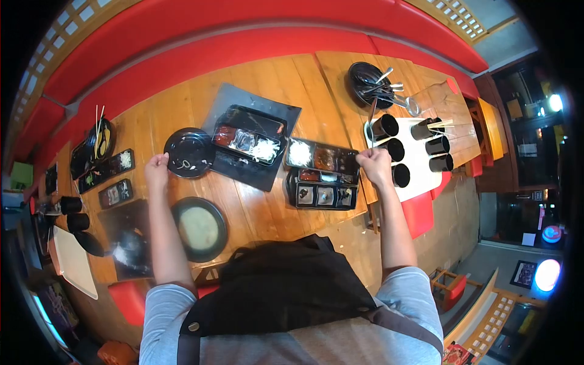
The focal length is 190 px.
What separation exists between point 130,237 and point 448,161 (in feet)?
3.854

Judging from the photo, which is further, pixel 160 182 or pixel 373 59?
pixel 373 59

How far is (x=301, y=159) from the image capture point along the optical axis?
41.7 centimetres

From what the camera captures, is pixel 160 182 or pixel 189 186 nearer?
pixel 160 182

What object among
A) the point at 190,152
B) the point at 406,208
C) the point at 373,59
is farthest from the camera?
the point at 406,208

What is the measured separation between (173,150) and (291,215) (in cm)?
37.7

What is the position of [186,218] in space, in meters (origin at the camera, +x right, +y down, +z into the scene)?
(-0.262, 0.090, 0.429)

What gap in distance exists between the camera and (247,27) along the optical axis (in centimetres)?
70.1

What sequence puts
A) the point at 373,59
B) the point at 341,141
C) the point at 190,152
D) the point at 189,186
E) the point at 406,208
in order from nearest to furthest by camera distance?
the point at 190,152 → the point at 189,186 → the point at 341,141 → the point at 373,59 → the point at 406,208

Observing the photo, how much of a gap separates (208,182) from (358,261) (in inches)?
50.82

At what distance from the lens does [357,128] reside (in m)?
0.580

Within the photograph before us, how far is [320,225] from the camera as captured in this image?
544mm

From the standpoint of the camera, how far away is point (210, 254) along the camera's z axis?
43.3 cm

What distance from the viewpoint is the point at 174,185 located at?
0.489 m

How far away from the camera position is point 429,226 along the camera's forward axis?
3.097 ft

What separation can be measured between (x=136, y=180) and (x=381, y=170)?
0.687 meters

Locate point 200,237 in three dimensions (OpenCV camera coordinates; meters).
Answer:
(-0.220, 0.136, 0.428)

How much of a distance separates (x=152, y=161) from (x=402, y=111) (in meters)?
0.874

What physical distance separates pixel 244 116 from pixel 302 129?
179mm

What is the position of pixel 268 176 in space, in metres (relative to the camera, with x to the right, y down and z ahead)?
(-0.048, -0.019, 0.484)

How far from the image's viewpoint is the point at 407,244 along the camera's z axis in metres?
0.320

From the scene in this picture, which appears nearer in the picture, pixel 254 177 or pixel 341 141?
pixel 254 177

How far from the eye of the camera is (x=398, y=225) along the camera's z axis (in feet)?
1.085
